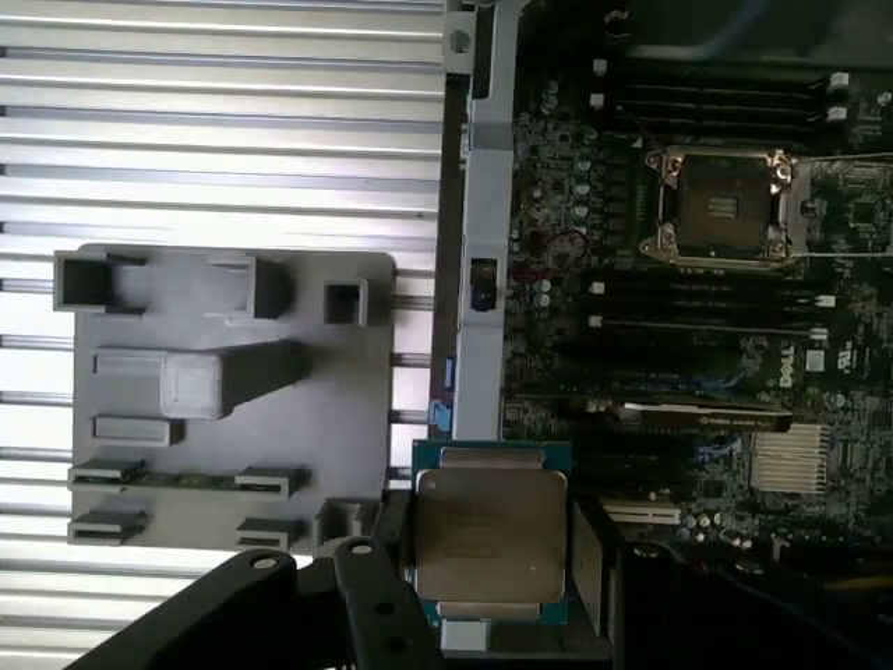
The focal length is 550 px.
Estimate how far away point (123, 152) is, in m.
0.38
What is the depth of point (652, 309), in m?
0.35
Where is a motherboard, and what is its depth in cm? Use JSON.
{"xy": [699, 292], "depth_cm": 35.4}
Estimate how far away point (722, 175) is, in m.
0.35
